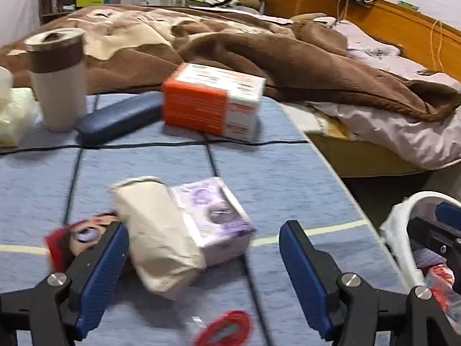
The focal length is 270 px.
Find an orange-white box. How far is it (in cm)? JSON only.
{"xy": [205, 99], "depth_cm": 34.2}
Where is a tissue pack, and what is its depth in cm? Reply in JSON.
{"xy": [219, 226], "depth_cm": 20.8}
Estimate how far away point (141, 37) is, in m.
0.738
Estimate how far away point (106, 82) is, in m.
0.572
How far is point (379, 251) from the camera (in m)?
0.231
